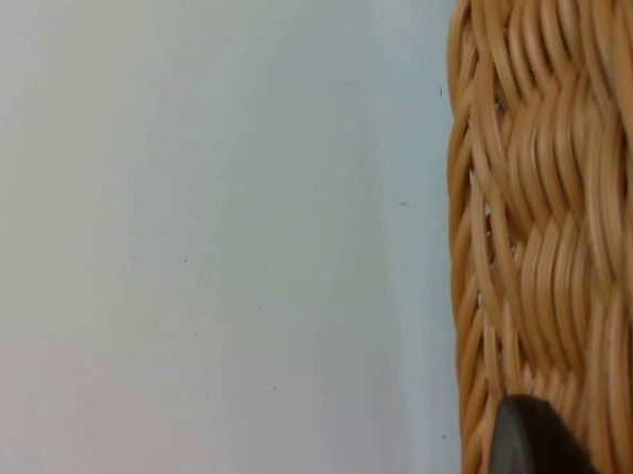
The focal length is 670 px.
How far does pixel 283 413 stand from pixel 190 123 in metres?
0.14

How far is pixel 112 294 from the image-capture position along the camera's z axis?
27.0 centimetres

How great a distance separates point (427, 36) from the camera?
1.301 ft

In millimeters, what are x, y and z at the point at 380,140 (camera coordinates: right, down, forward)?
(34, -52, 361)

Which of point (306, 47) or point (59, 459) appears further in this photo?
point (306, 47)

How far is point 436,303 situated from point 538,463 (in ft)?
0.87

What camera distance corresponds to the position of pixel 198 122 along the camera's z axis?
30.7 cm

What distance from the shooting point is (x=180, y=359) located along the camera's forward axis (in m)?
0.28

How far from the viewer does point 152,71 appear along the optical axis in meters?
0.30

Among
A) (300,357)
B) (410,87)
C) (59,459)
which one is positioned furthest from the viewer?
(410,87)

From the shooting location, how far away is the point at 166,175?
11.54 inches

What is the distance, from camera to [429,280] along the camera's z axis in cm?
35.5

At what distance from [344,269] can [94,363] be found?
12.5cm

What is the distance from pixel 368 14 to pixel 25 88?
19.0 centimetres

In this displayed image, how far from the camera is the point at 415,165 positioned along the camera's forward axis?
1.213 ft

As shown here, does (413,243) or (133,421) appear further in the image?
(413,243)

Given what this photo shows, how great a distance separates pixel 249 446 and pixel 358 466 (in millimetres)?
56

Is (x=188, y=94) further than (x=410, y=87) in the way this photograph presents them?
No

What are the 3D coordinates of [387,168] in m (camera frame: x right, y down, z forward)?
(0.038, -0.037, 0.359)

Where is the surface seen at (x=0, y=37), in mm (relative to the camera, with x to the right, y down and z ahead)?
(-126, -80, 272)

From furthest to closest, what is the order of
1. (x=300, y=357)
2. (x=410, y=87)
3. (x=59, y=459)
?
(x=410, y=87)
(x=300, y=357)
(x=59, y=459)

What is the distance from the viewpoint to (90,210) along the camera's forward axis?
0.896 feet
